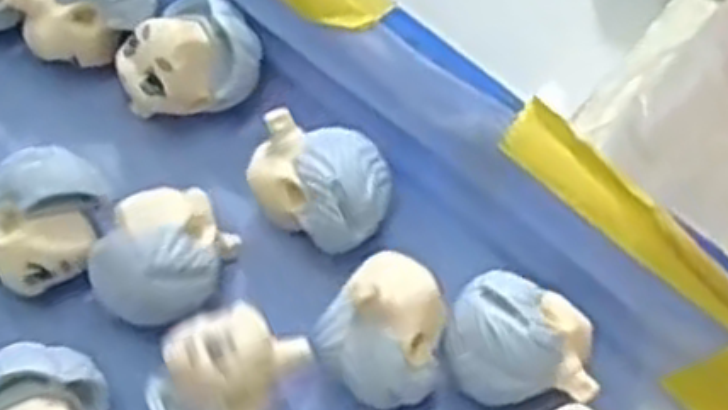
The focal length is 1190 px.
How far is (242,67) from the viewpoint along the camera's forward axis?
0.24 m

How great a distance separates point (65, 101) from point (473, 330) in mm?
102

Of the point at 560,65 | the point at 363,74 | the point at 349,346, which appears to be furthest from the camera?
the point at 560,65

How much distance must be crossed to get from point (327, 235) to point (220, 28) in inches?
1.89

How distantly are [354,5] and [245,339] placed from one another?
7.0 centimetres

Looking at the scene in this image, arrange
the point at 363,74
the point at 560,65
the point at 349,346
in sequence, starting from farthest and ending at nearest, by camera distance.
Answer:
the point at 560,65
the point at 363,74
the point at 349,346

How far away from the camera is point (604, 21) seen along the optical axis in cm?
27.3

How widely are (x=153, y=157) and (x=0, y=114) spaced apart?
0.03 metres

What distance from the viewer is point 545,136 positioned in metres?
0.23

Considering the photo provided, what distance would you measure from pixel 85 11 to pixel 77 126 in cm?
2.5

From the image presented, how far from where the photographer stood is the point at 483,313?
0.720 ft

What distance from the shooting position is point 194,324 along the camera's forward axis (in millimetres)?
217

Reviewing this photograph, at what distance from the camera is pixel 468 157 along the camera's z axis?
234 mm

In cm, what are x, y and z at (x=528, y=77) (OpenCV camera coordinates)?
(3.8, -2.9, 27.1)

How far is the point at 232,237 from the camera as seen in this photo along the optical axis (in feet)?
0.79

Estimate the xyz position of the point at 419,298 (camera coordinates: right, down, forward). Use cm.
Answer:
(1.0, 1.7, 21.7)

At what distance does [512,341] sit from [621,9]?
0.10 m

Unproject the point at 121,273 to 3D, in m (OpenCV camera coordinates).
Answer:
(-0.045, 0.013, 0.221)

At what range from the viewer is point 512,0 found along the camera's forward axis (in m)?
0.28

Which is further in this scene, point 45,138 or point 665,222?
point 45,138

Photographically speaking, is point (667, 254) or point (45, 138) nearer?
point (667, 254)

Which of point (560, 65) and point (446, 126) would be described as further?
point (560, 65)

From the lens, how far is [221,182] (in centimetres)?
24.9
